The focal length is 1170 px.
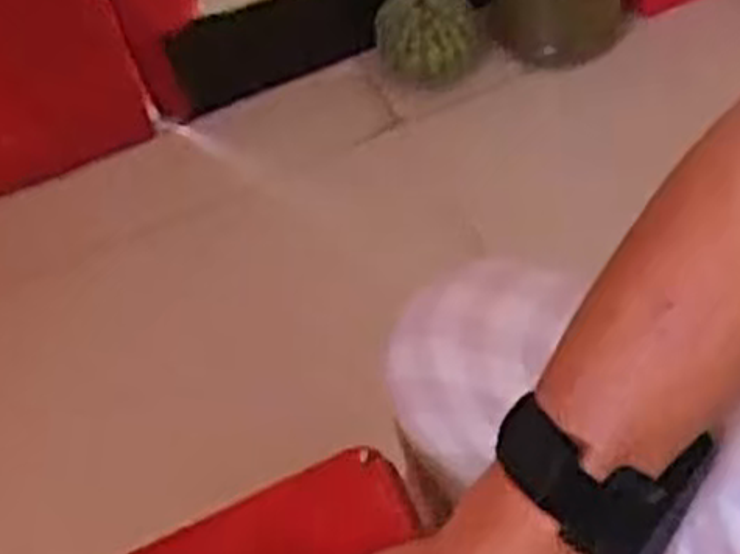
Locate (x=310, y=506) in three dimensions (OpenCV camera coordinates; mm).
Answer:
(-26, 101, 528)

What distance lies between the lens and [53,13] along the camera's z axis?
123.8 cm

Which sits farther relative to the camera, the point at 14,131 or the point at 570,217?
the point at 570,217

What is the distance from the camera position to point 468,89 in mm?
1458

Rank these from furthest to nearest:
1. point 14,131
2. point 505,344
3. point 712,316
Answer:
point 14,131 → point 505,344 → point 712,316

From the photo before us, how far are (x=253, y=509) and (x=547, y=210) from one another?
1.112 m

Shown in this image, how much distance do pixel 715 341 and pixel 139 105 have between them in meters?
1.097

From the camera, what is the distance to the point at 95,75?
1.336m

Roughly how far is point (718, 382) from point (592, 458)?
0.051 m

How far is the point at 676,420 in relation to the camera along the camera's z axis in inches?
15.96

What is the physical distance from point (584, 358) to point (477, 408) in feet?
0.358

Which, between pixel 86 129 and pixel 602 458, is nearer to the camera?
pixel 602 458

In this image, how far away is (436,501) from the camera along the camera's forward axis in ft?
1.955

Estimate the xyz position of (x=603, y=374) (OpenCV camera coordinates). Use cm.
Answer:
(8.2, 3.4, 40.8)

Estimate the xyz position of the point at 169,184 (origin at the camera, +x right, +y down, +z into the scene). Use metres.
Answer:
(-0.235, -0.110, 1.387)

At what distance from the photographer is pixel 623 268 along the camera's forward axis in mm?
409

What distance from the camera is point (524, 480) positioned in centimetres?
42.8

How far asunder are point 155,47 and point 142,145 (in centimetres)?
13.8

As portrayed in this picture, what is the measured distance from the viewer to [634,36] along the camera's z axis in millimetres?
1532

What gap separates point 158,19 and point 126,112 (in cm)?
15.4

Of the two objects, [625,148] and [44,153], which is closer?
[44,153]

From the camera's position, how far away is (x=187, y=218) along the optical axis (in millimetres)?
1394

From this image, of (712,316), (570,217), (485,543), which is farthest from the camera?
(570,217)
